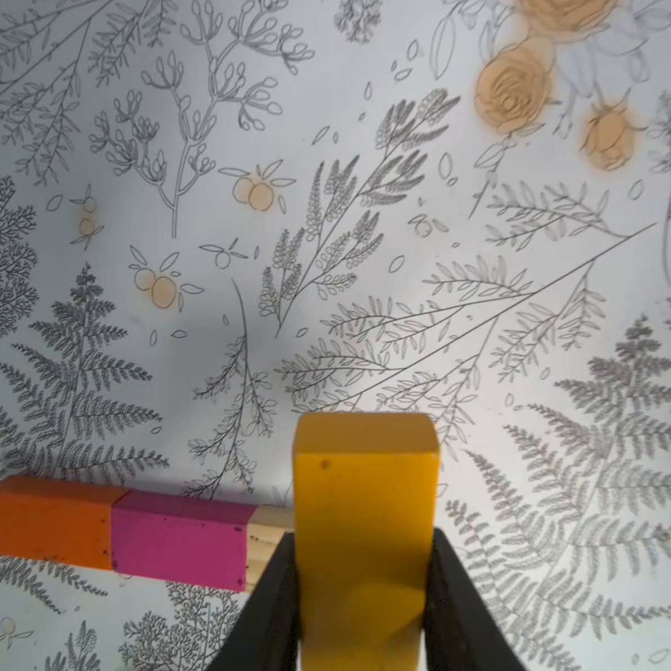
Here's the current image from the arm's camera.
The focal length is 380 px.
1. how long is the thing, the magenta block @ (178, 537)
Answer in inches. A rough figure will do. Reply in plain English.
2 inches or so.
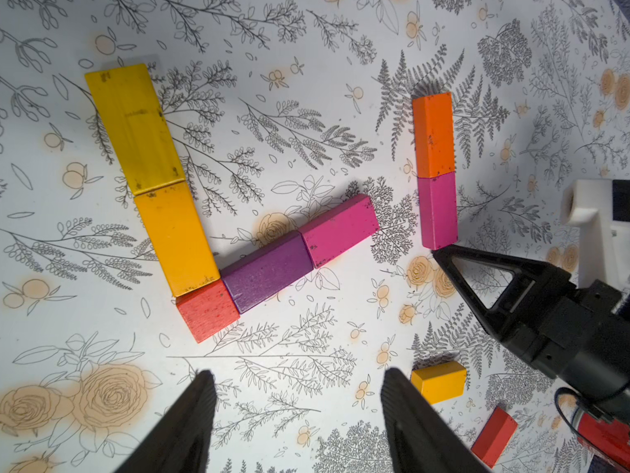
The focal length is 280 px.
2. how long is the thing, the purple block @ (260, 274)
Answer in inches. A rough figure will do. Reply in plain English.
2 inches or so.
